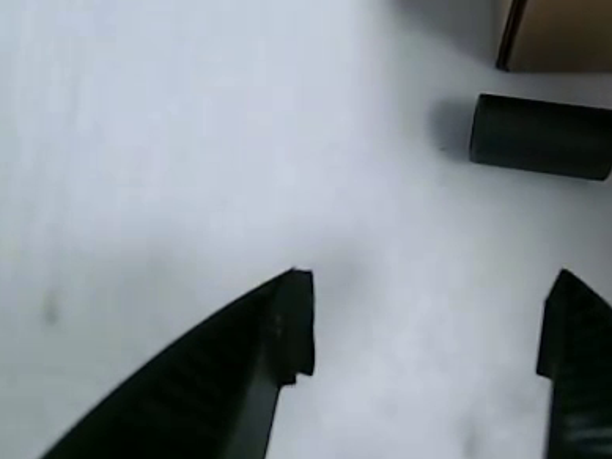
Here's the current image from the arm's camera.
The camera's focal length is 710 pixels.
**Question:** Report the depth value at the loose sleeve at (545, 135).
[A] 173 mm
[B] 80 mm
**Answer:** A

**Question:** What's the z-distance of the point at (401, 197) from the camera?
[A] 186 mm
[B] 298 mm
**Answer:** A

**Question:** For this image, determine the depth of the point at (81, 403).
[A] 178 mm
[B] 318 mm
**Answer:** A

